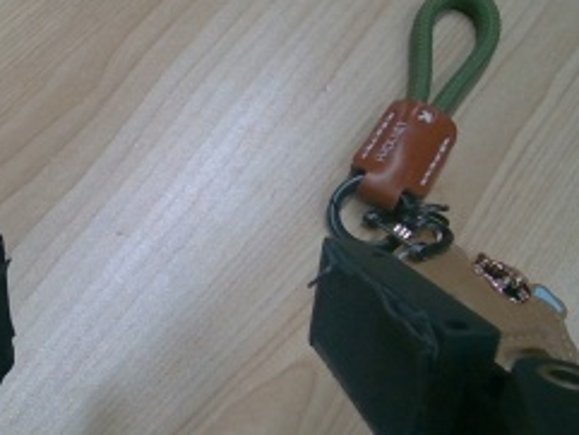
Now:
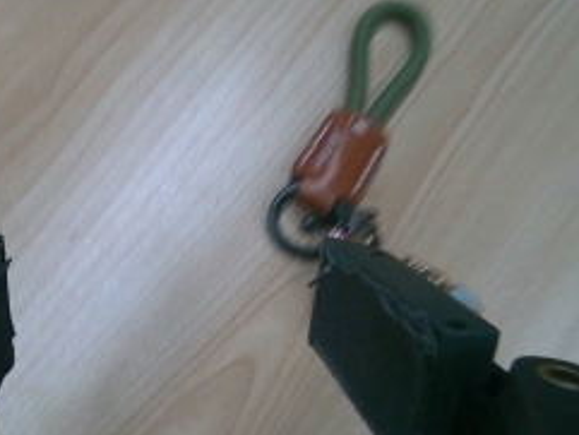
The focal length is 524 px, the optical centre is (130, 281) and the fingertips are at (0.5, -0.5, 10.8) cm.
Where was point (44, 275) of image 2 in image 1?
[91, 271]
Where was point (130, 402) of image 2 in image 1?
[184, 405]
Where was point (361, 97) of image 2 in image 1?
[425, 86]
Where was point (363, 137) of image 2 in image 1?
[430, 127]
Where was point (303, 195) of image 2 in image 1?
[366, 189]
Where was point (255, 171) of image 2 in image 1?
[314, 164]
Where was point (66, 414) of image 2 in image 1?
[115, 417]
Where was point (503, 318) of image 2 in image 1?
out of view
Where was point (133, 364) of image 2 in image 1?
[186, 364]
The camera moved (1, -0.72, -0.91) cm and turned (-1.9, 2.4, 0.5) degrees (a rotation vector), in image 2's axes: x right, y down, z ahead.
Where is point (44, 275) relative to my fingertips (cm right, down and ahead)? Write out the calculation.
Same point in image 1: (91, 271)
Lens distortion: small
Without the rotation = (91, 271) rotated by (1.9, -2.4, -0.5) degrees = (69, 254)
Parallax in x = 69 − 44 = 25 px
Pixels from centre = 69 − 130 = -61 px
Depth = (focal length × move right − pixels from centre × move ahead) / parallax = (524 × 1 − (-61) × (-0.91)) / 25 = (524 − 55.51) / 25 = 468.49 / 25 = 18.7 cm
Right of the camera = (x − centre x) × depth / focal length = (44 − 130) × 18.7 / 524 = -3.1 cm
Down from the camera = (y − centre y) × depth / focal length = (275 − 281) × 18.7 / 524 = -0.2 cm
Offset = (right, down, depth) − fingertips = (-3.1, -0.2, 18.7) − (0.5, -0.5, 10.8) = (-3.6, 0.3, 7.9) cm
Between the fingers? no
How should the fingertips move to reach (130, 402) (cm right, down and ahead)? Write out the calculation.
Same point in image 1: (184, 405)
Lens distortion: small
Without the rotation = (184, 405) rotated by (1.9, -2.4, -0.5) degrees = (163, 386)
Parallax in x = 163 − 130 = 33 px
Pixels from centre = 163 − 130 = 33 px
Depth = (focal length × move right − pixels from centre × move ahead) / parallax = (524 × 1 − 33 × (-0.91)) / 33 = (524 − (-30.03)) / 33 = 554.03 / 33 = 16.8 cm
Right of the camera = (x − centre x) × depth / focal length = (130 − 130) × 16.8 / 524 = 0.0 cm
Down from the camera = (y − centre y) × depth / focal length = (402 − 281) × 16.8 / 524 = 3.9 cm
Offset = (right, down, depth) − fingertips = (0.0, 3.9, 16.8) − (0.5, -0.5, 10.8) = (-0.5, 4.4, 6.0) cm
Between the fingers? no
